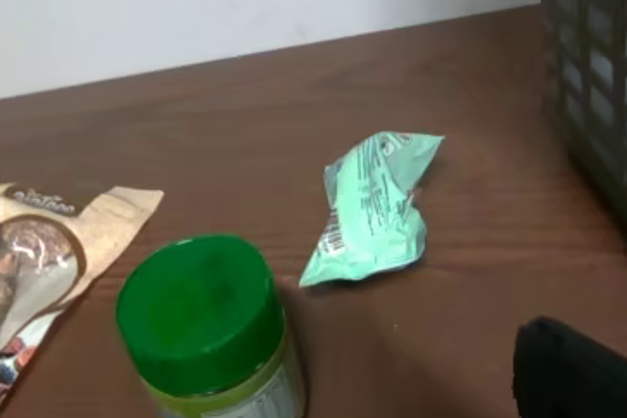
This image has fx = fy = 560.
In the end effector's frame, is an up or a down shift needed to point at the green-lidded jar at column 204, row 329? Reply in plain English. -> To aim directly at the green-lidded jar at column 204, row 329, the end effector must shift, in its own frame, down.
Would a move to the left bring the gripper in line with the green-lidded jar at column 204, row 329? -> Yes.
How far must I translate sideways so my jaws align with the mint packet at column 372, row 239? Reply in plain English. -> The arm's lateral step to align the jaws with the mint packet at column 372, row 239 is 7 cm right.
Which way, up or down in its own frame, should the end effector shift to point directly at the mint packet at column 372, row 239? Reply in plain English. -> In the gripper frame, pointing straight at the mint packet at column 372, row 239 requires the gripper to move down.
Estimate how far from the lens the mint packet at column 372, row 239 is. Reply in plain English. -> The mint packet at column 372, row 239 lies at roughly 29 cm from the camera.
